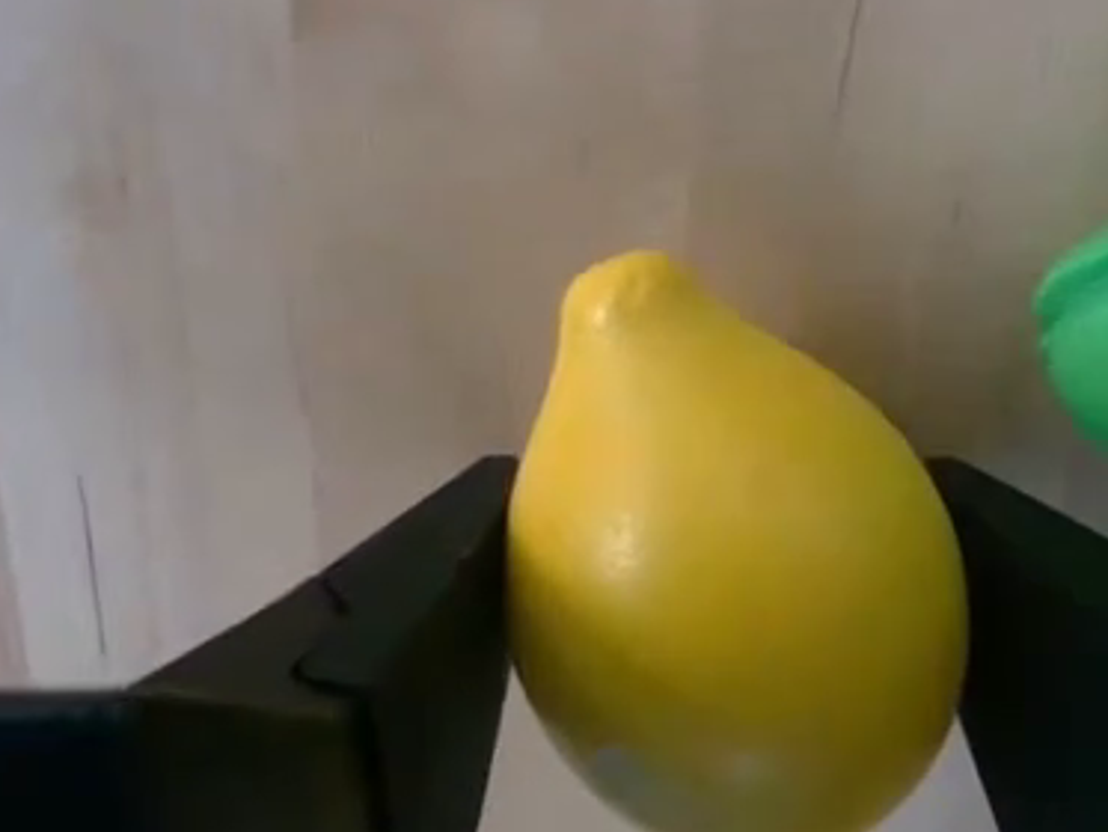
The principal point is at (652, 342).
**Question:** Where is the yellow lemon located with respect to the camera? Answer as x, y, z in centimetres, with axes x right, y up, z backward.
**Answer:** [0.7, -1.8, -8.0]

